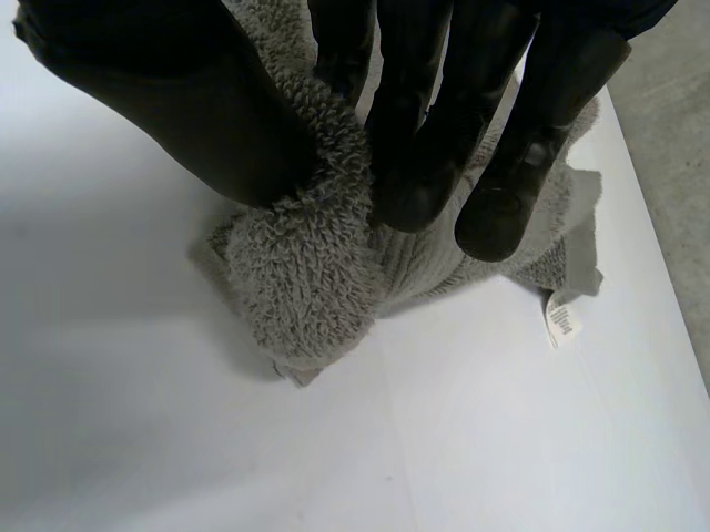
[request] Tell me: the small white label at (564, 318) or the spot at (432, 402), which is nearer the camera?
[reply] The spot at (432, 402), I think.
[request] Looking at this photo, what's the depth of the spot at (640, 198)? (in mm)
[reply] Its depth is about 563 mm.
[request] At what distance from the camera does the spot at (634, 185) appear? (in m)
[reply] I'd say 0.561 m.
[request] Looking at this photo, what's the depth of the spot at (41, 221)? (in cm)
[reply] Roughly 12.3 cm.
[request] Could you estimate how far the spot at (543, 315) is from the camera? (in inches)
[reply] That's 11.8 in.
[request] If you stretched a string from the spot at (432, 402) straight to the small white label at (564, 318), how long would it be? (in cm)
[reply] Close to 16.7 cm.
